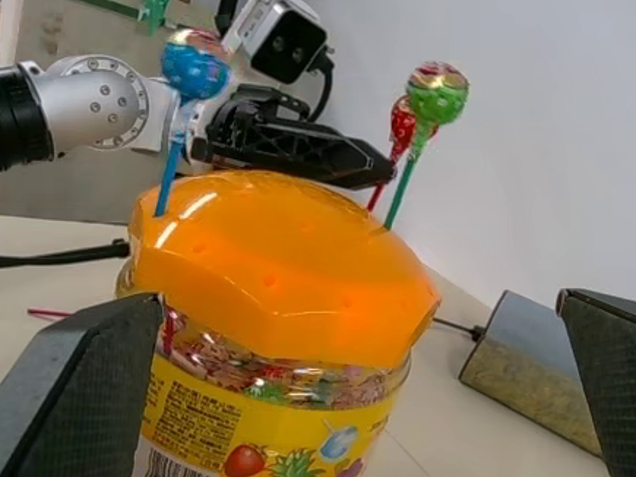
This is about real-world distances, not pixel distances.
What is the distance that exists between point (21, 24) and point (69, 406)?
0.976 m

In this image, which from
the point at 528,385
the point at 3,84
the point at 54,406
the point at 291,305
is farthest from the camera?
the point at 528,385

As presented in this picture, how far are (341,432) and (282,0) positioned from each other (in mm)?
245

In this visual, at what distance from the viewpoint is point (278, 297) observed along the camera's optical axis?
0.664 ft

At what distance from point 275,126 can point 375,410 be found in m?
0.171

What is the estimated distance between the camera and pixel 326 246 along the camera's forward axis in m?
0.222

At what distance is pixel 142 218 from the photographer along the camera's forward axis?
0.748 ft

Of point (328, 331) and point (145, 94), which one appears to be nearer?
point (328, 331)

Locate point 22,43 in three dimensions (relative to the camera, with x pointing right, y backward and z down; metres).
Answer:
(-0.443, -0.892, -0.293)

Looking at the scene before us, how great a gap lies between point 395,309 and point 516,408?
0.423 meters

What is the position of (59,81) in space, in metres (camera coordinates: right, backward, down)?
(-0.152, -0.347, -0.092)

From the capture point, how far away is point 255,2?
35.1 cm

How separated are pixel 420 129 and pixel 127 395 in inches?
8.37

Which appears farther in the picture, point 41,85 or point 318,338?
point 41,85

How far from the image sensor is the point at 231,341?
0.207 metres

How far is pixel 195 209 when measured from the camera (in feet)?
0.748

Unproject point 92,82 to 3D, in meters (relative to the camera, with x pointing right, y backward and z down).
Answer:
(-0.135, -0.356, -0.093)

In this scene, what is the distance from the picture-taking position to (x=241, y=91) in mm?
358

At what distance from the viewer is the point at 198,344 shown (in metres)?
0.212

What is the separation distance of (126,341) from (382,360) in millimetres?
152

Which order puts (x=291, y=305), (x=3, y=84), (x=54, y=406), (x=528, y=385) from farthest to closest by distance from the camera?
1. (x=528, y=385)
2. (x=3, y=84)
3. (x=291, y=305)
4. (x=54, y=406)

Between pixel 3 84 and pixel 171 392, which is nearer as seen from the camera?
pixel 171 392

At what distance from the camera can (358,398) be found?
8.87 inches
